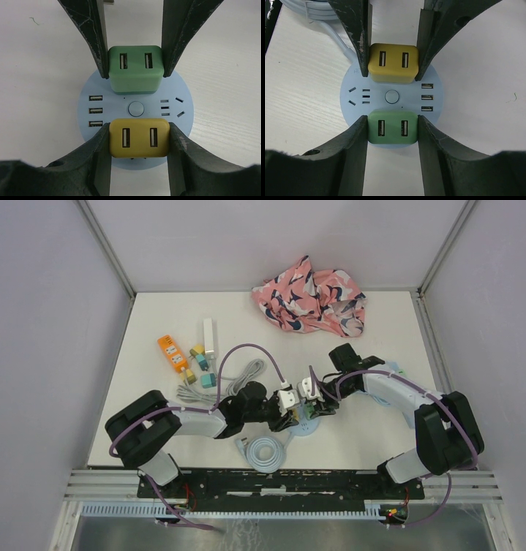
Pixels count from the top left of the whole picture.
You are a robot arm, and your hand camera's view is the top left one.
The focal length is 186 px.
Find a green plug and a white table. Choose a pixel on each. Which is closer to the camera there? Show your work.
Green plug: at (135, 68), depth ≈ 13.0 cm
White table: at (23, 64), depth ≈ 21.4 cm
Comparison: 13.0 < 21.4
Closer to the camera: green plug
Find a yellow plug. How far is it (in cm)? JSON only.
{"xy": [139, 138], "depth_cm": 10.7}
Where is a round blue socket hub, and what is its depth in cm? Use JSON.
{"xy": [181, 122], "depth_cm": 17.3}
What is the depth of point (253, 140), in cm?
19.4
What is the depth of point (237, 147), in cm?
19.2
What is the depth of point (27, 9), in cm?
23.4
